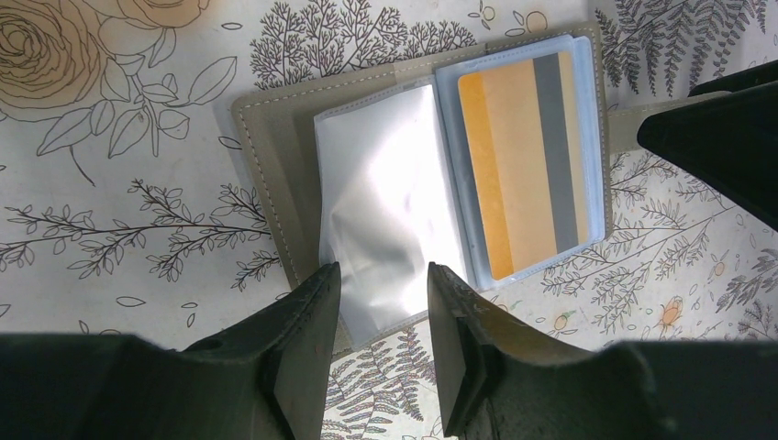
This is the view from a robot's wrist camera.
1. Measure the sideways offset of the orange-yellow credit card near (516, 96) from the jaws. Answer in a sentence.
The side offset from the fingertips to the orange-yellow credit card works out to 5.2 cm to the right.
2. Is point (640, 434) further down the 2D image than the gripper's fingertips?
Yes.
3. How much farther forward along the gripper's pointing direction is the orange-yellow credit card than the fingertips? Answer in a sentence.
The approach depth from the fingertips to the orange-yellow credit card is about 5.6 cm.
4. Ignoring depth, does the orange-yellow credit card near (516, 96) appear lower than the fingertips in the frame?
No.
